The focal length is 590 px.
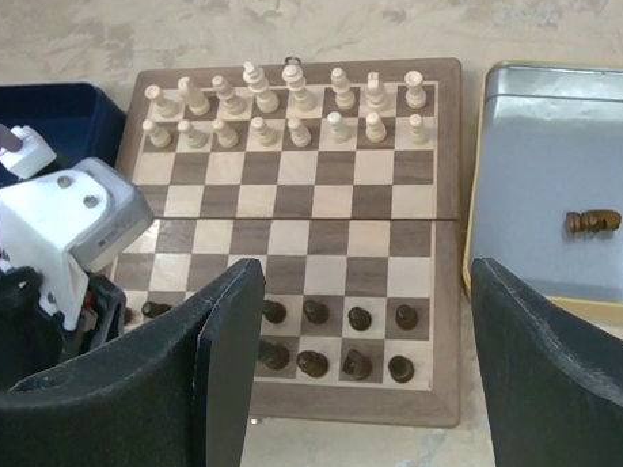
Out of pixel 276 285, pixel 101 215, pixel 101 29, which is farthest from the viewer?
pixel 101 29

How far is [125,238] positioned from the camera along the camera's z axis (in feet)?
0.94

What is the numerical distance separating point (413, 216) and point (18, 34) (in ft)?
1.53

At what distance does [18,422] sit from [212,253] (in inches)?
16.43

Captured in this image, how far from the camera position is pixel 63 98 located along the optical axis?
53.7cm

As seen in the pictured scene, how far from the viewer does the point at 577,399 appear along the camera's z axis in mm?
71

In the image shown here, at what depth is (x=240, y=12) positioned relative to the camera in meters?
0.57

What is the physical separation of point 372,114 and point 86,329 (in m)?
0.25

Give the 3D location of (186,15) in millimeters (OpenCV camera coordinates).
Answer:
(-122, -215, 587)

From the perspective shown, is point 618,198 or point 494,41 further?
point 494,41

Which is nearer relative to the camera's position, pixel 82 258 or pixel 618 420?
pixel 618 420

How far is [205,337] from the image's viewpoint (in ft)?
0.33

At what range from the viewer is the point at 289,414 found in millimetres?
411

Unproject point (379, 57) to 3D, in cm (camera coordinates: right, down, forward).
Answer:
(6.1, -15.7, 51.9)

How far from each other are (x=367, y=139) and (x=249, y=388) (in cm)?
35.4

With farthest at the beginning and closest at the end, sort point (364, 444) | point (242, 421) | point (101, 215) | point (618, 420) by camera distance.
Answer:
point (364, 444)
point (101, 215)
point (242, 421)
point (618, 420)

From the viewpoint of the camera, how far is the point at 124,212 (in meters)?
0.28

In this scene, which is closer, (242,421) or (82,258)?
(242,421)

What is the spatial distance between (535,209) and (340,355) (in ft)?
0.60

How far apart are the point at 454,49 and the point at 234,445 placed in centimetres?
45.7

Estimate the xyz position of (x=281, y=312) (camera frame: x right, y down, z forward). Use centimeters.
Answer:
(-2.0, 5.7, 43.1)

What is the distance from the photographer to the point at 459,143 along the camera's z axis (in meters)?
0.45

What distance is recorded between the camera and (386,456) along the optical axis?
410 mm
